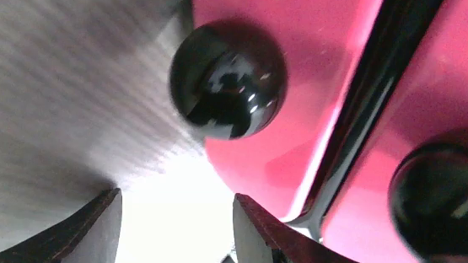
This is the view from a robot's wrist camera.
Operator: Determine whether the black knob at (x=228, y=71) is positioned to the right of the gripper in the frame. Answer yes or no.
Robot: yes
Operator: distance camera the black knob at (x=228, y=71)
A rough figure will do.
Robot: 9 centimeters
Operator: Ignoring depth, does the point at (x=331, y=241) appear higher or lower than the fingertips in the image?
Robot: lower
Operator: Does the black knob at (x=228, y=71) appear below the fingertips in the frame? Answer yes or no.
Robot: no
